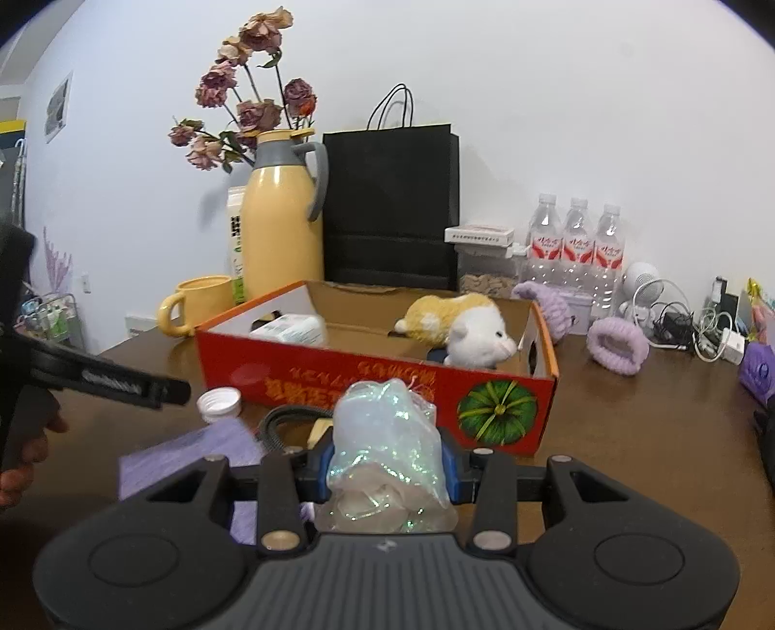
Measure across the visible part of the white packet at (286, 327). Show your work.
True size ≈ 7.0 cm
Edge pixels: (262, 325), (326, 331)
Size in the image = sqrt((326 - 262)^2 + (331 - 325)^2) = 64 px
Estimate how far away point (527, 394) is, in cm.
23.7
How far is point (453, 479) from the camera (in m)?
0.098
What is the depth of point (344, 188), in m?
0.602
